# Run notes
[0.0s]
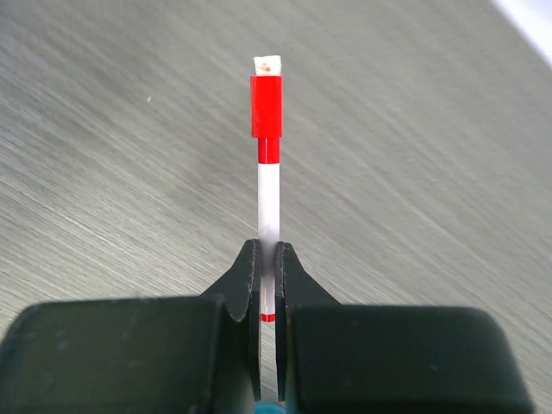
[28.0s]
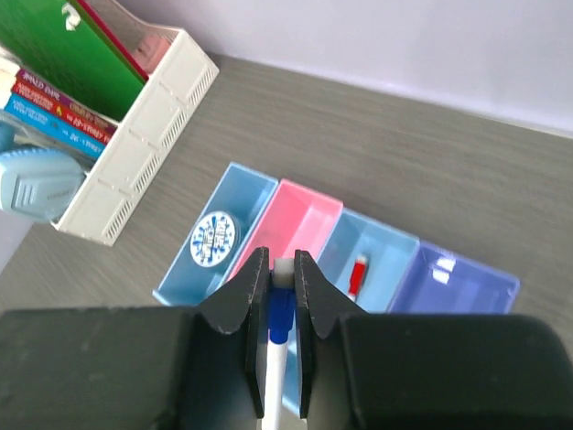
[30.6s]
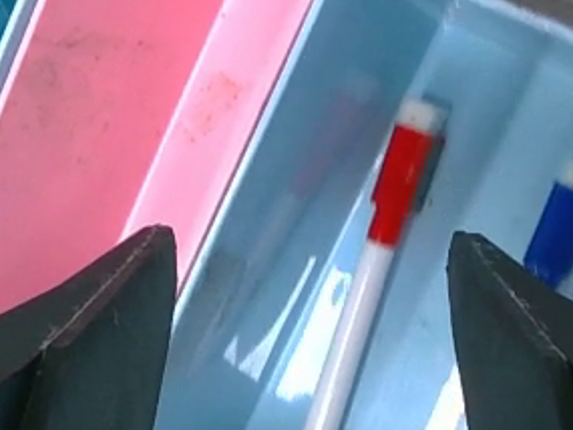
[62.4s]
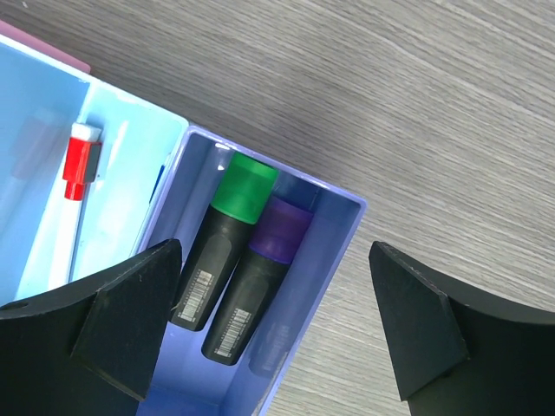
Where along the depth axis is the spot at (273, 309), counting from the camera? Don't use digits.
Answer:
seventeen centimetres
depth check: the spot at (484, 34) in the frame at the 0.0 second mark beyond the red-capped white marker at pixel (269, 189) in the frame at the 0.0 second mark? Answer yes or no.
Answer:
yes
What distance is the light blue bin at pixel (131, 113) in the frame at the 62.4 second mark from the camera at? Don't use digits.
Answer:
nineteen centimetres
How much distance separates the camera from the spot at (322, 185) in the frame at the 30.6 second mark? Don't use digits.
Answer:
twenty-one centimetres
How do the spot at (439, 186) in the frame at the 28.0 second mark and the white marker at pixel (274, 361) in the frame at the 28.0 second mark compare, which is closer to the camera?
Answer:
the white marker at pixel (274, 361) in the frame at the 28.0 second mark
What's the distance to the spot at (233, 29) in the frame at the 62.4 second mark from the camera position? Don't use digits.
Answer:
eighteen centimetres
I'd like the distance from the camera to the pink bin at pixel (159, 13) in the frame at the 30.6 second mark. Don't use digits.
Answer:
twenty-three centimetres
